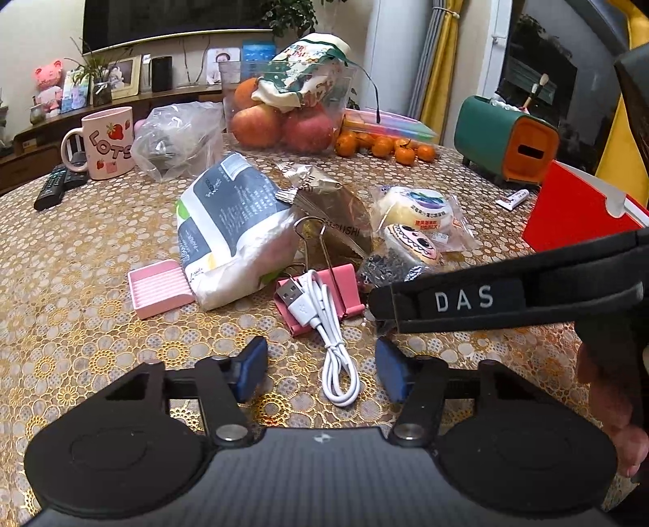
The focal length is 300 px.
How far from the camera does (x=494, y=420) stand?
0.056m

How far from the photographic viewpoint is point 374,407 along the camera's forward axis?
148 mm

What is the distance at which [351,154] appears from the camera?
46.4cm

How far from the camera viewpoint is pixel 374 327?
0.631 feet

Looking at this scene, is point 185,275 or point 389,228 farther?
point 389,228

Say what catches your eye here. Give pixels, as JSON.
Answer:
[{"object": "white USB cable", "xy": [325, 324]}]

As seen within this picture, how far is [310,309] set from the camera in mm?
164

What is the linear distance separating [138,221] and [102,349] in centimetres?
16.0

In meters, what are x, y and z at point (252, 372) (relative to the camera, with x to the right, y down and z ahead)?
(-0.027, 0.040, 0.113)

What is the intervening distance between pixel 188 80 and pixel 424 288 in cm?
193.2

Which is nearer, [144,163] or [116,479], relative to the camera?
[116,479]

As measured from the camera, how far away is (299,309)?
16.5 cm

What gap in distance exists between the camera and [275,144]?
0.441 m

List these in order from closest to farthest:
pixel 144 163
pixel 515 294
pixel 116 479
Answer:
pixel 116 479 < pixel 515 294 < pixel 144 163

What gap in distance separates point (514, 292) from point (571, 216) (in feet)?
0.916

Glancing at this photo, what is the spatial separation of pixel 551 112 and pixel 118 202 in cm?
247.1

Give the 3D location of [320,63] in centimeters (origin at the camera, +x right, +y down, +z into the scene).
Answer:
(-0.2, -31.7, 38.9)

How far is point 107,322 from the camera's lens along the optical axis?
0.167 metres
